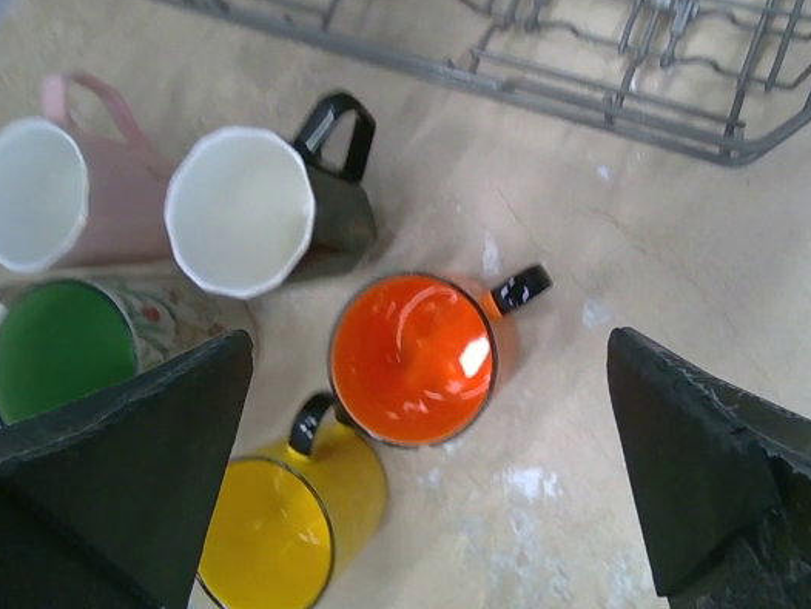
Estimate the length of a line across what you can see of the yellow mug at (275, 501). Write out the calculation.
Real span: about 7.8 cm
Edges: (240, 457), (334, 575)
Span in pixels = sqrt((334 - 240)^2 + (575 - 457)^2) = 151 px
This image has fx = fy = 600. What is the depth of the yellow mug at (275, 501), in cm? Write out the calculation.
Depth = focal length * real span / span in pixels = 600 * 7.8 / 151 = 31.0 cm
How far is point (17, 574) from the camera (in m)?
0.070
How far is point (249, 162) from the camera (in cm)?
31.0
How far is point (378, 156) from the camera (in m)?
0.398
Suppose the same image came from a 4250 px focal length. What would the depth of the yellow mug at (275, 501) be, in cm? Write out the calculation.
Depth = focal length * real span / span in pixels = 4250 * 7.8 / 151 = 219.5 cm
